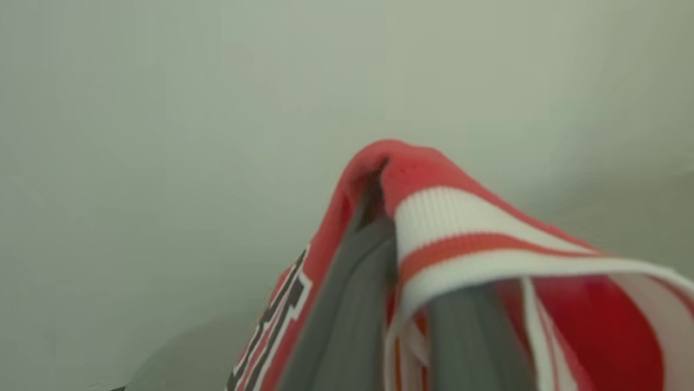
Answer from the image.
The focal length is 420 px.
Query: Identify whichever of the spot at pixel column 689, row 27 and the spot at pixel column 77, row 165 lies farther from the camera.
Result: the spot at pixel column 689, row 27
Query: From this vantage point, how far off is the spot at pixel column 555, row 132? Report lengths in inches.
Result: 29.1 inches
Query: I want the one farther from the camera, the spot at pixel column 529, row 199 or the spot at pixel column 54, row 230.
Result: the spot at pixel column 529, row 199
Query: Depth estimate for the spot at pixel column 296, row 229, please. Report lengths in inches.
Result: 28.5 inches
